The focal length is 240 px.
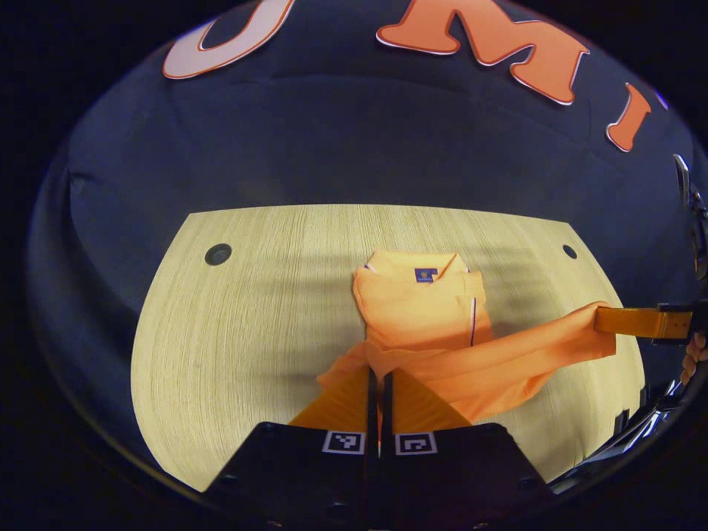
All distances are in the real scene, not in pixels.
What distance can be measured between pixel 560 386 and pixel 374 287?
0.385m

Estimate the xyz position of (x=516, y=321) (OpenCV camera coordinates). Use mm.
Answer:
(277, 110, 325)

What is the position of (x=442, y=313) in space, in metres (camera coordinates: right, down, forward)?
(0.132, 0.081, 0.329)

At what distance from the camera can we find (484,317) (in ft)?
1.065

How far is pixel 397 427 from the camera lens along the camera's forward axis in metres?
0.076

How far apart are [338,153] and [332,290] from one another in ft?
0.898

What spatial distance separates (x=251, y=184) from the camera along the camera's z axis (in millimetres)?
434

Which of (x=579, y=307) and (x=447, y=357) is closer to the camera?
(x=447, y=357)

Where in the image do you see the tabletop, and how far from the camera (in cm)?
[254,295], 36.1 cm

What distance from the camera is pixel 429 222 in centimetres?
50.2

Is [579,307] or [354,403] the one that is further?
[579,307]

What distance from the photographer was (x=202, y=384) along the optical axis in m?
0.250

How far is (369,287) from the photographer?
1.175ft

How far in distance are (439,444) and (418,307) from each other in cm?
28.9

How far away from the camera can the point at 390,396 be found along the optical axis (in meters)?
0.103

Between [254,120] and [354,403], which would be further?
[254,120]

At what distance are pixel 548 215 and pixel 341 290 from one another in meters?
0.640

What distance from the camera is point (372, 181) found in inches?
17.76
